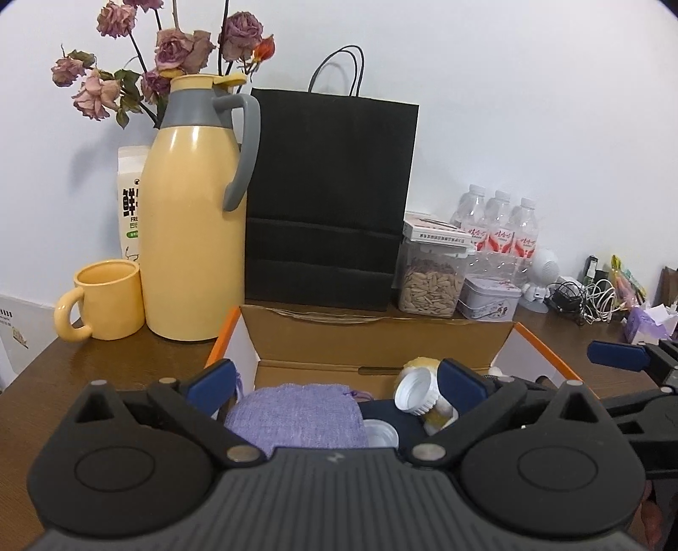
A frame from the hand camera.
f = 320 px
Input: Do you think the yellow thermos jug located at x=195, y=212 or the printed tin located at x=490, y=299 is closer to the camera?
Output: yellow thermos jug
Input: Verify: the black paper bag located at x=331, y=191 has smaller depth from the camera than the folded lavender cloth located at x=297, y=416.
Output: no
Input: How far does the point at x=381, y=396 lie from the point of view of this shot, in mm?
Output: 313
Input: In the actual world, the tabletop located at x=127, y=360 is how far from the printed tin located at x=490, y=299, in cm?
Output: 54.9
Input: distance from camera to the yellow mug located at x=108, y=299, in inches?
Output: 12.1
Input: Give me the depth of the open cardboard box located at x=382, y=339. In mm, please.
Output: 339
